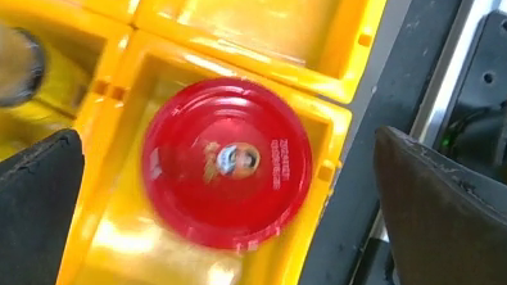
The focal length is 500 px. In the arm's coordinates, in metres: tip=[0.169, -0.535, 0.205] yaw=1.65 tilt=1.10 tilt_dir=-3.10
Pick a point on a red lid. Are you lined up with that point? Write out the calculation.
Red lid: pixel (225, 153)
Where the gripper would land if lowered straight down: (218, 152)
Error right in the picture ≈ 0.003 m
Error up in the picture ≈ -0.001 m
Picture right, in the arm's axes = (cos(yaw), sin(yaw)) = (cos(1.65), sin(1.65)) = (-0.079, 0.997)
Picture up, in the arm's axes = (-sin(yaw), cos(yaw)) = (-0.997, -0.079)
Move = error right × picture right + error up × picture up = 0.003 × (-0.079, 0.997) + (-0.001) × (-0.997, -0.079) = (0.001, 0.003) m
Target = tip + move = (0.169, -0.535) + (0.001, 0.003) = (0.170, -0.532) m
Length of the move = √(0.001² + 0.003²) = 0.003 m
Lined up (within 0.02 m)? 0.003 < 0.02, so yes
